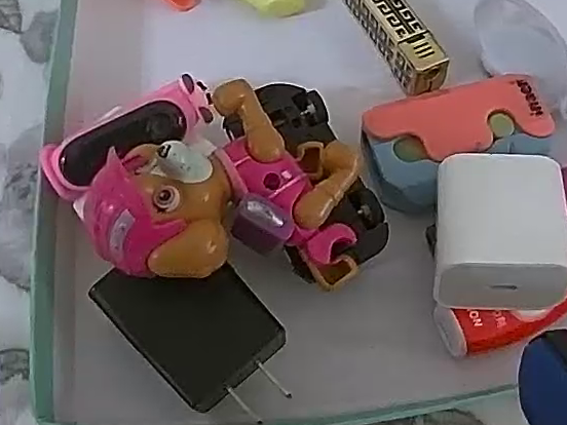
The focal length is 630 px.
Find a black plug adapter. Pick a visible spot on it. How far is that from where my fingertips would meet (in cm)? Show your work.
Where the fingertips would meet: pixel (258, 320), depth ≈ 12.9 cm
Black plug adapter: pixel (189, 336), depth ≈ 18.8 cm
Ahead = object depth − fingertip depth = 18.8 − 12.9 = 5.9 cm
Right of the fingertips ≈ -2.1 cm
Down from the fingertips ≈ 2.2 cm
Straight-line distance = √(ahead² + right² + down²) = √(5.9² + (-2.1)² + 2.2²) = 6.6 cm
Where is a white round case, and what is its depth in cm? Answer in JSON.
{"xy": [539, 33], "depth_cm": 22.1}
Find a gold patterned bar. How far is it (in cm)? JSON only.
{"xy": [384, 12], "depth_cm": 25.1}
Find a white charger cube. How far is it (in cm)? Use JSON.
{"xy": [500, 232], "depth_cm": 17.5}
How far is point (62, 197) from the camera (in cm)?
22.6
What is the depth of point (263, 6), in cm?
27.5
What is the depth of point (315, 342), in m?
0.21
